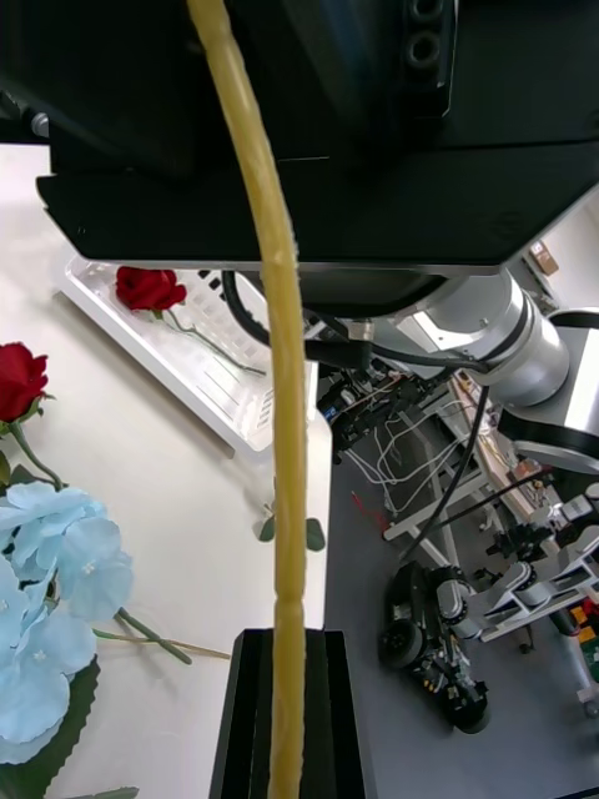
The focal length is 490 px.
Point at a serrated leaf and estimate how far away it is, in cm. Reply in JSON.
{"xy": [34, 778], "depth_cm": 24.2}
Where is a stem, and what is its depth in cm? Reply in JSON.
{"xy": [25, 447], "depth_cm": 39.8}
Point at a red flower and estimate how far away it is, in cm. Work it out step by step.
Location: (21, 378)
Edges: (23, 346), (23, 415)
Apparent size = 415 − 346 = 69 px
True size ≈ 5.6 cm
Distance = focal length × true size ÷ apparent size = 490 × 5.6 ÷ 69 = 39.8 cm
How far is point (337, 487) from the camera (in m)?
2.760
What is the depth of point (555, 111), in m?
0.080
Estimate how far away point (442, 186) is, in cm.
8.6
